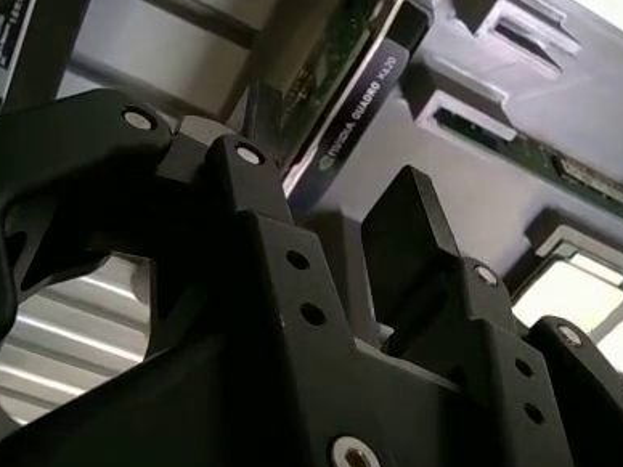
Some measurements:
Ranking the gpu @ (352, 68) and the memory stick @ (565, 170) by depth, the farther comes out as the memory stick.
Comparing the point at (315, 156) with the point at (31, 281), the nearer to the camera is the point at (31, 281).
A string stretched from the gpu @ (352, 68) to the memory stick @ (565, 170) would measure 122 mm.
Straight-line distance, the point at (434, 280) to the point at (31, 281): 71 mm.
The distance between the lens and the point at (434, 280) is 123 mm.
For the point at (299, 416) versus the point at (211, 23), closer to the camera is the point at (299, 416).
